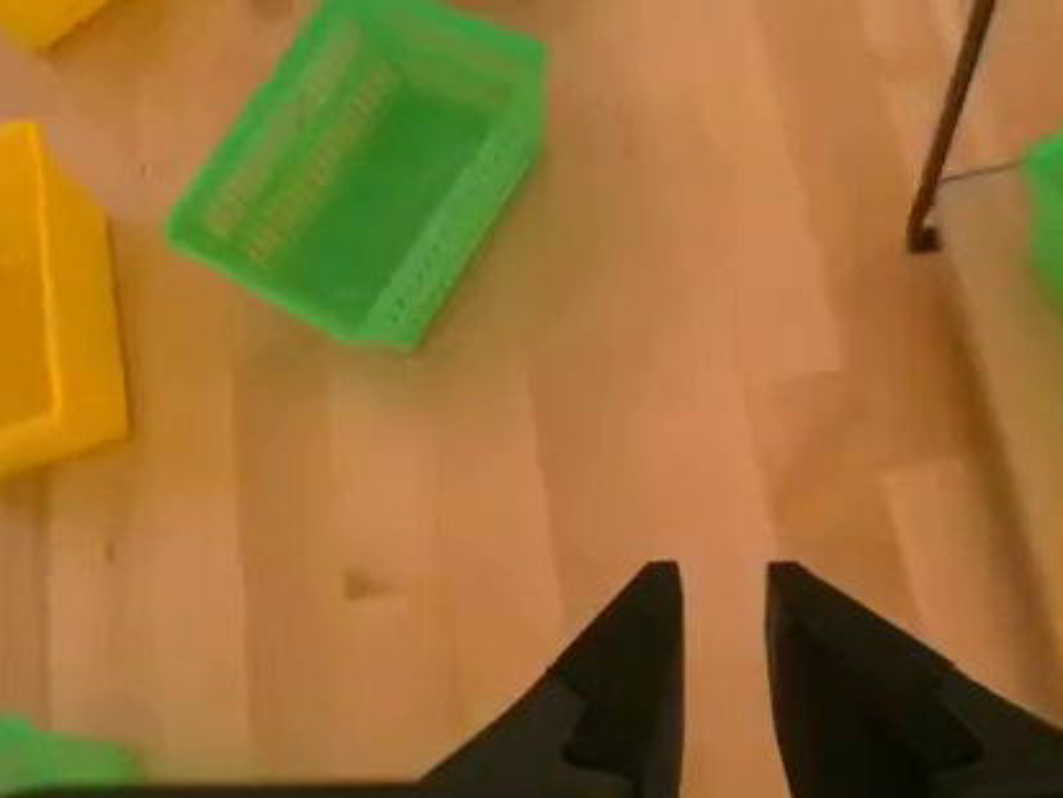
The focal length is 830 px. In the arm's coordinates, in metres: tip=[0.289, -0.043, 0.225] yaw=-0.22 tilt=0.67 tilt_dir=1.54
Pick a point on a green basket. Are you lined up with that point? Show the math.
Green basket: at (341, 204)
Where the gripper would land if it went straight down: (762, 682)
Gap right in the image ~ -0.197 m
Gap up in the image ~ 0.225 m
Image right, in the arm's axes = (cos(yaw), sin(yaw)) = (cos(-0.22), sin(-0.22)) = (0.976, -0.218)
Image up, in the arm's axes = (-sin(yaw), cos(yaw)) = (0.218, 0.976)
Move = gap right * image right + gap up * image up = -0.197 * (0.976, -0.218) + 0.225 * (0.218, 0.976) = (-0.143, 0.263) m
Goal = tip + move = (0.289, -0.043) + (-0.143, 0.263) = (0.146, 0.220) m
Distance to move = sqrt((-0.143)**2 + 0.263**2) = 0.299 m
Lined up (within 0.02 m)? 0.299 >= 0.02, so no
